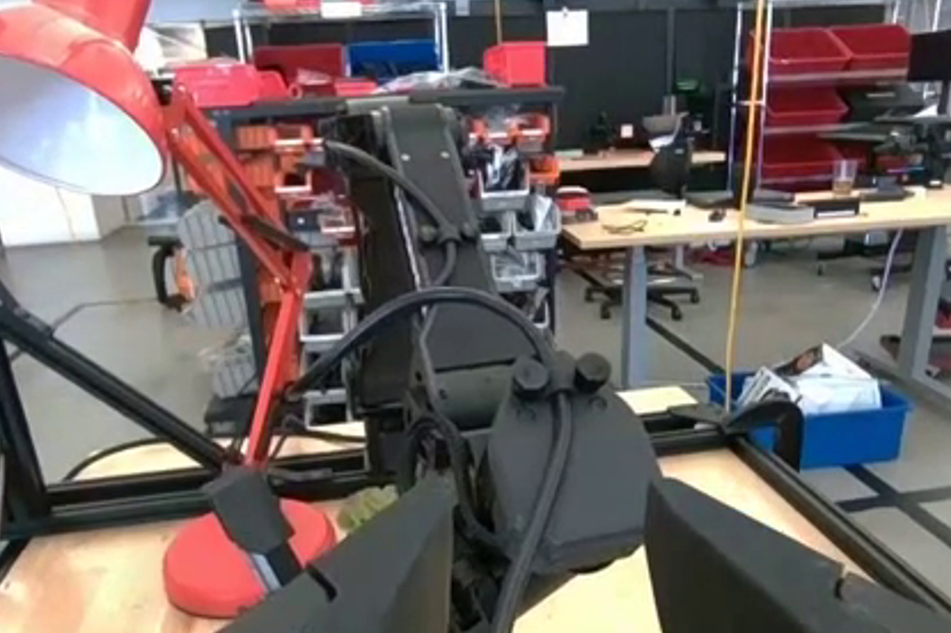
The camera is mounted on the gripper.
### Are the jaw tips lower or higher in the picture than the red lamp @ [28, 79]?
lower

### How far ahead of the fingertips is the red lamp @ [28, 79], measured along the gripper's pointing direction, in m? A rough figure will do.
0.31 metres

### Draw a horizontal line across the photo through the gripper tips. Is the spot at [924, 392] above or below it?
above

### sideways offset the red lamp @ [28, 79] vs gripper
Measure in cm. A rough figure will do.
left 24 centimetres

